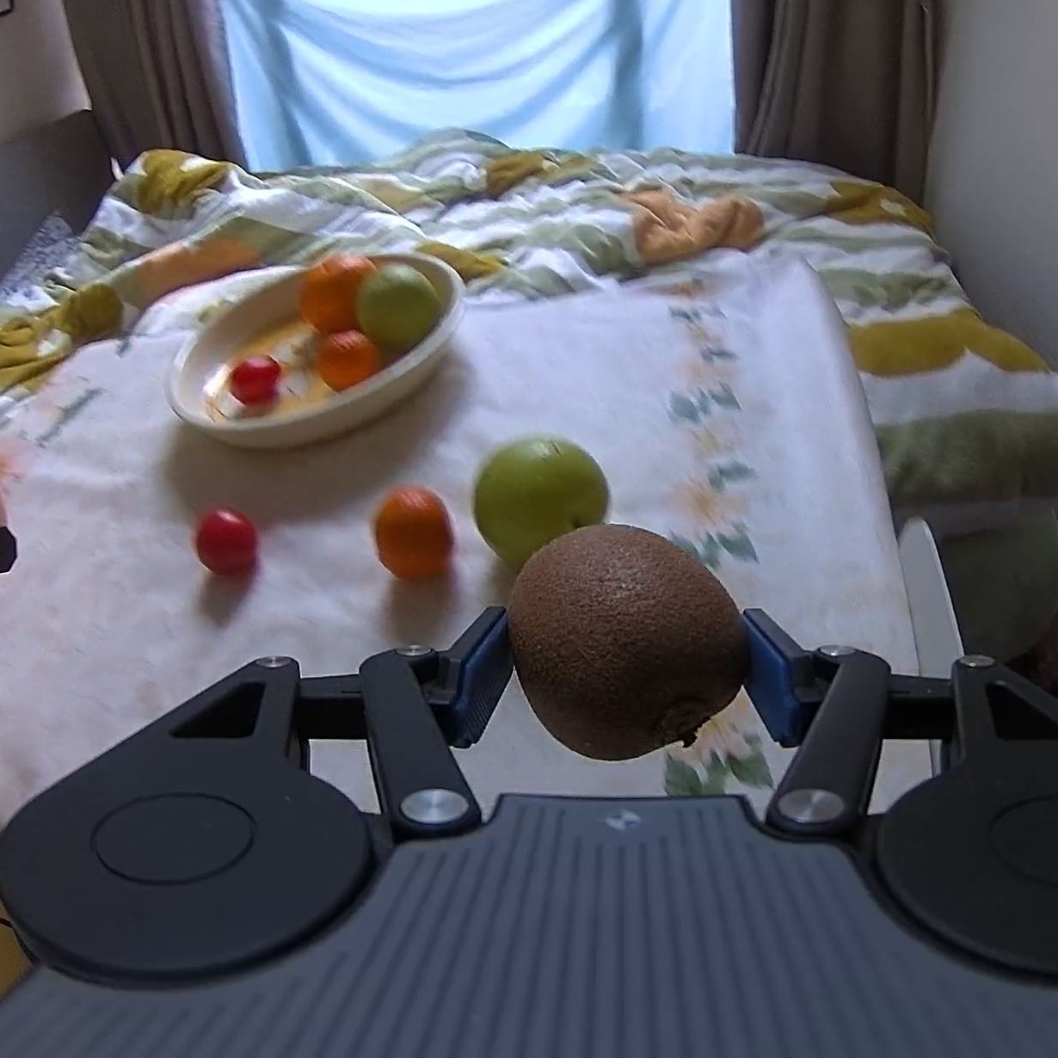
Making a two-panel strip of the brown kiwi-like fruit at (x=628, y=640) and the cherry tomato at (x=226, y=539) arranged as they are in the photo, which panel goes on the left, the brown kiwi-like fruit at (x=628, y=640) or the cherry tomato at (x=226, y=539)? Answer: The cherry tomato
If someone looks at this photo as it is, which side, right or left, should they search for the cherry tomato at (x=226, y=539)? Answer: Left
